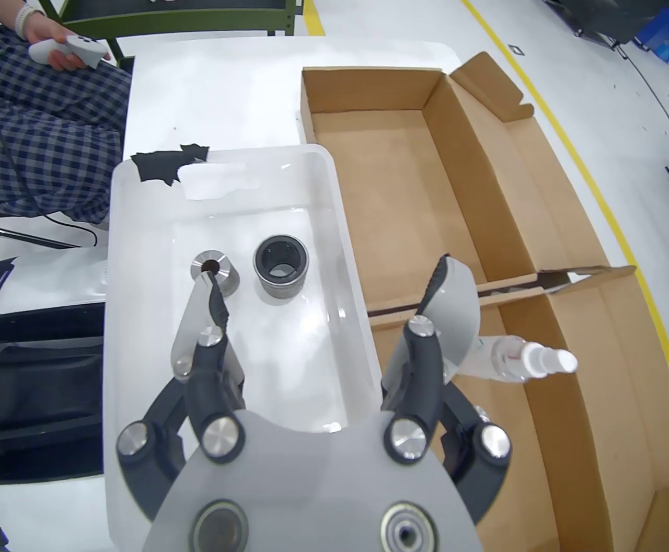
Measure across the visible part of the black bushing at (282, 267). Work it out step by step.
Physical size: about 4.9 cm
Edge pixels: (254, 267), (308, 267)
Size in pixels = 308 - 254 = 54 px
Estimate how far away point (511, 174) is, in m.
0.34
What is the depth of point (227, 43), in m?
0.41
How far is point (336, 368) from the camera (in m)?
0.28
